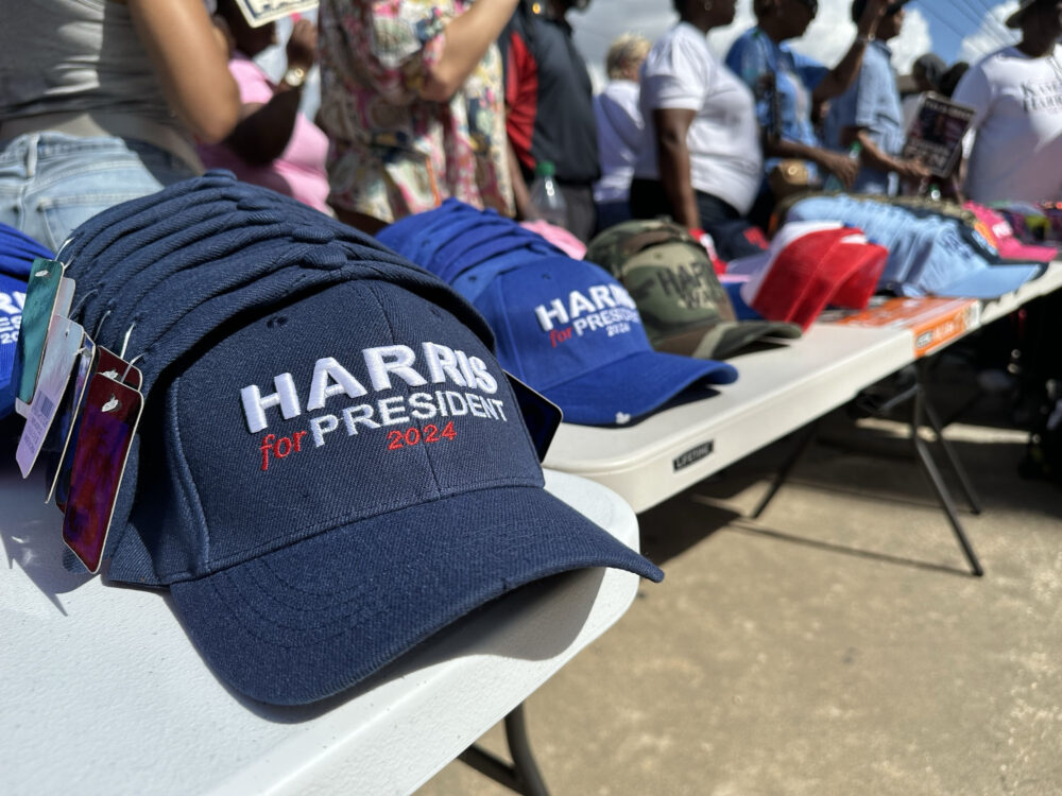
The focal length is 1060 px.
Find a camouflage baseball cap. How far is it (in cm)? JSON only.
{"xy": [677, 290], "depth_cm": 109.8}
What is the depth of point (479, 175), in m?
1.224
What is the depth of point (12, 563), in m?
0.630
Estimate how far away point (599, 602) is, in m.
0.591
